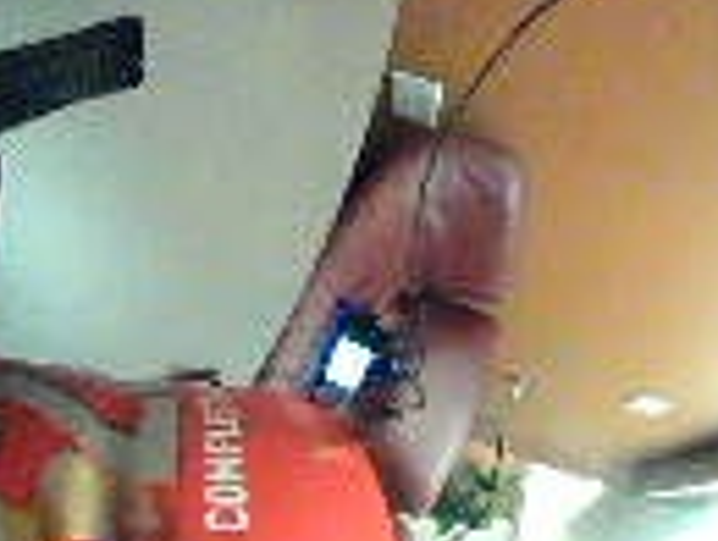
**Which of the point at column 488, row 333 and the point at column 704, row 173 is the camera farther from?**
point at column 488, row 333

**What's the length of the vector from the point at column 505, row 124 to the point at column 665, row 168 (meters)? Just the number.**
0.323

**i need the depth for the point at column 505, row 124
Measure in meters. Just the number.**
0.760

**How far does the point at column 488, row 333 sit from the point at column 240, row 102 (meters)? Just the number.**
1.006

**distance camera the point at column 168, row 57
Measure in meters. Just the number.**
0.283

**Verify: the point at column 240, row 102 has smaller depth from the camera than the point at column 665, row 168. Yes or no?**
yes

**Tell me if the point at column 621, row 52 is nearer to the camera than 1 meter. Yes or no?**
yes

